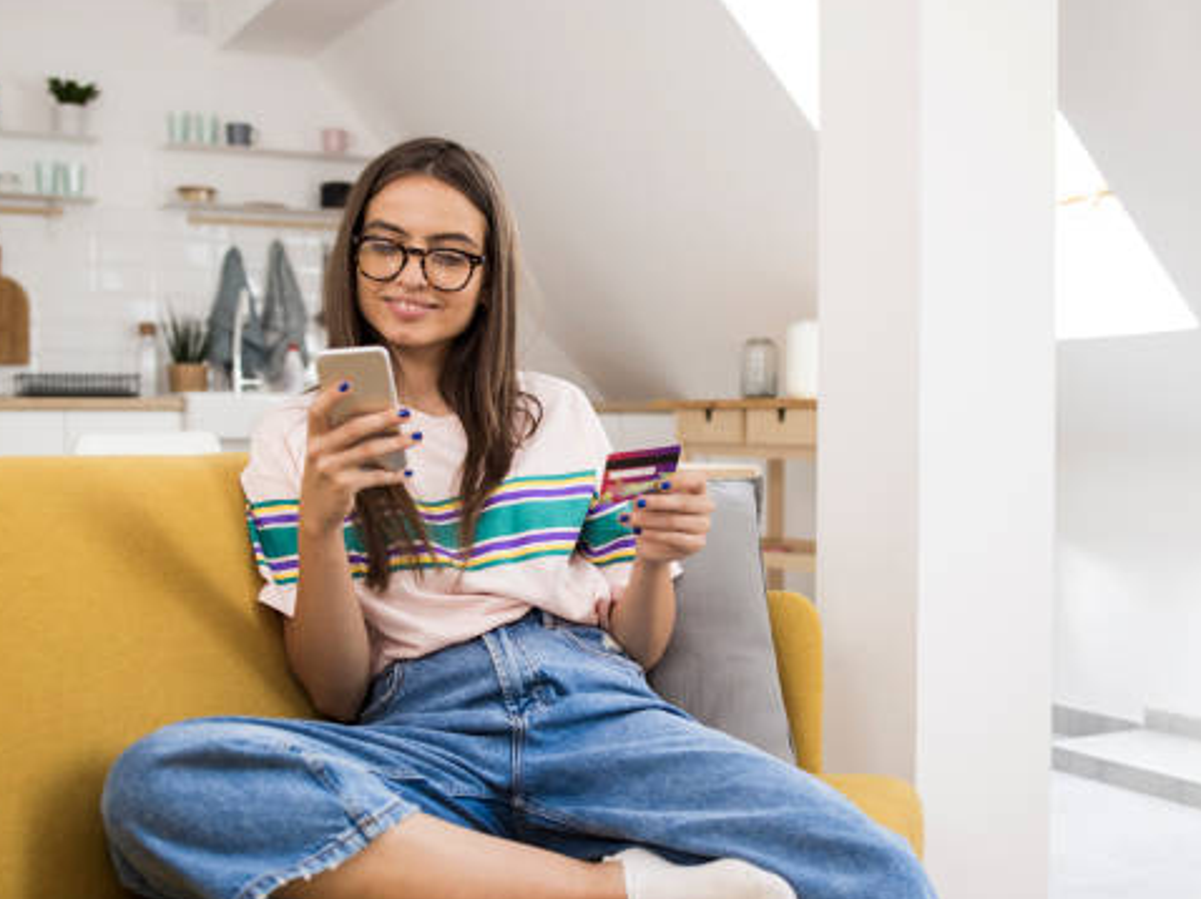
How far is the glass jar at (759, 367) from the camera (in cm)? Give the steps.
Edge pixels: (759, 337), (759, 398)
Real size ~ 19.1 cm
Size in pixels = 398 - 337 = 61 px
Focal length ~ 1320 px
Distance from the camera = focal length * real size / size in pixels = 1320 * 19.1 / 61 = 413.3 cm
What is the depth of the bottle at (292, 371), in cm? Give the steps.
Edge pixels: (295, 344), (291, 391)
Real size ~ 18.7 cm
Size in pixels = sqrt((295 - 291)**2 + (391 - 344)**2) = 47 px
Distance from the camera = focal length * real size / size in pixels = 1320 * 18.7 / 47 = 525.2 cm
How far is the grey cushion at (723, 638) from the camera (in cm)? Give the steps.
Edge pixels: (732, 479), (769, 754)
Real size ~ 36.3 cm
Size in pixels = sqrt((769 - 732)**2 + (754 - 479)**2) = 277 px
Distance from the camera = focal length * real size / size in pixels = 1320 * 36.3 / 277 = 173.0 cm
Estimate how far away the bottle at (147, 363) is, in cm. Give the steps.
Edge pixels: (148, 321), (148, 397)
Real size ~ 29.9 cm
Size in pixels = 397 - 321 = 76 px
Distance from the camera = focal length * real size / size in pixels = 1320 * 29.9 / 76 = 519.3 cm
